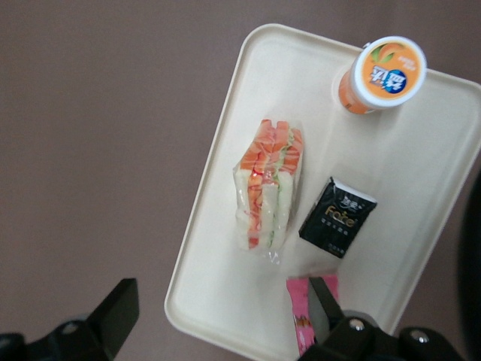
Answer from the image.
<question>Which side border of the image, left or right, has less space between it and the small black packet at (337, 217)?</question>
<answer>right</answer>
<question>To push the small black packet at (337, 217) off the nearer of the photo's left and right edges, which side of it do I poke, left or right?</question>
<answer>left</answer>
